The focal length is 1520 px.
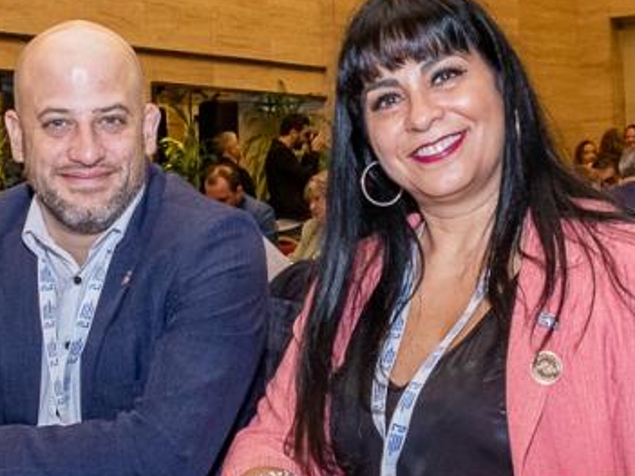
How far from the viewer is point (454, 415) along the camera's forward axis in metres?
2.06

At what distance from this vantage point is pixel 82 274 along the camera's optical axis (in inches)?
101

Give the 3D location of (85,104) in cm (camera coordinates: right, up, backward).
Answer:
(-38, 22, -250)

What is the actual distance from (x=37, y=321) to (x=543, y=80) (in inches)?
581

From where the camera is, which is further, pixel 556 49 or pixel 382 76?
pixel 556 49

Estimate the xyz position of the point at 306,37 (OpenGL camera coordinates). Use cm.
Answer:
(-9, 177, -1338)

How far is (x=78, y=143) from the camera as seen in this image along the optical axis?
2495 millimetres

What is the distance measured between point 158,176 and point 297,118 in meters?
9.05

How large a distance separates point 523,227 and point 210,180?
7218 mm

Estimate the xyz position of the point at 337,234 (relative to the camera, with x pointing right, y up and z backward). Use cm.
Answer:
(3, 1, -235)

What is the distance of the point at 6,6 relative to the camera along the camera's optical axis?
413 inches

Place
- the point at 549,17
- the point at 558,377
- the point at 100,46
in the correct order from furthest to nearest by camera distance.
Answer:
the point at 549,17 > the point at 100,46 > the point at 558,377

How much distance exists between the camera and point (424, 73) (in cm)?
220

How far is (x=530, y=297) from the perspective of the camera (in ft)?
6.76

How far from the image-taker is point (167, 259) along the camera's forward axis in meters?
2.49

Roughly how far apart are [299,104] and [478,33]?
36.8ft

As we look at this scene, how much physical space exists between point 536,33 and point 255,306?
14.6 metres

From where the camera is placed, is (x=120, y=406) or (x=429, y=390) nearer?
(x=429, y=390)

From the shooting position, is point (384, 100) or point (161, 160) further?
point (161, 160)

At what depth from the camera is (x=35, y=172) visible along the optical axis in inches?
99.8

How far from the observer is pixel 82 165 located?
8.21ft

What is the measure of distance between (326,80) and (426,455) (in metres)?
11.7

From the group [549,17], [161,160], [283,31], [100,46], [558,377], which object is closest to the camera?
[558,377]
